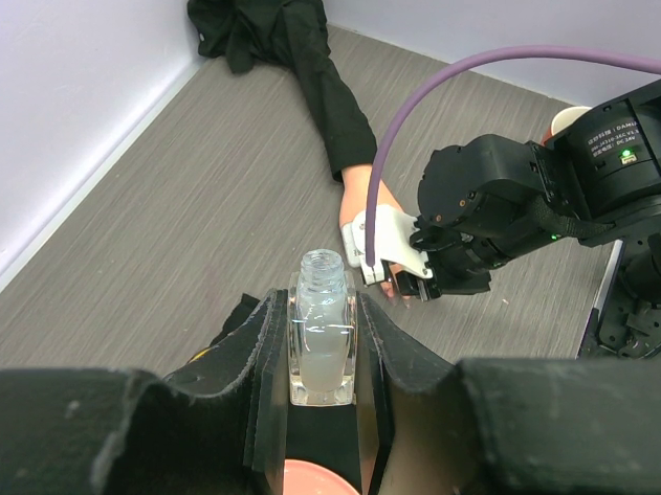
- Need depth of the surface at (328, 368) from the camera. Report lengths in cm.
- around 11.9cm
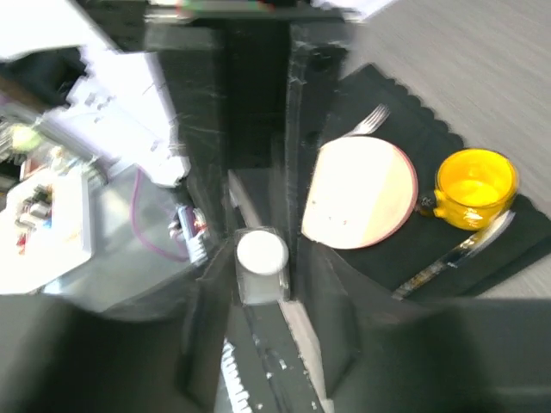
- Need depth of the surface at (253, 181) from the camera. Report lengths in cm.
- around 66.3cm
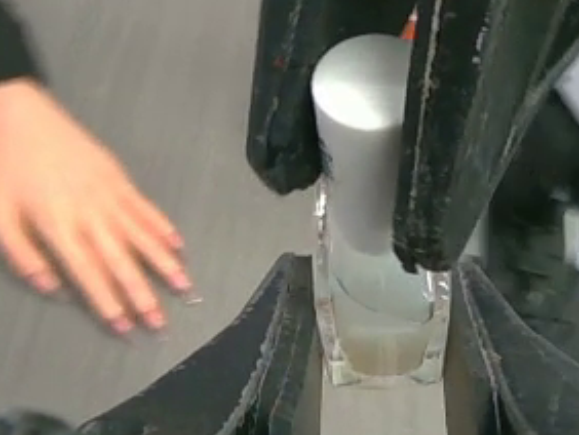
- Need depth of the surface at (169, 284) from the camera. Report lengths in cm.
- around 55.1cm
